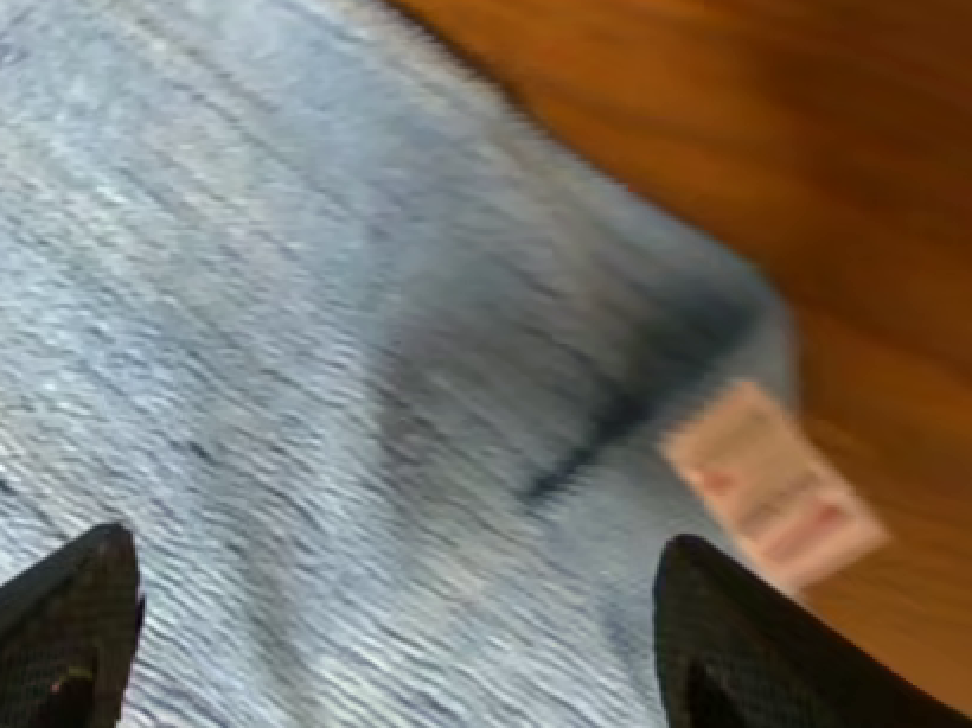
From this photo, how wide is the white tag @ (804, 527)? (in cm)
Close to 2.5 centimetres.
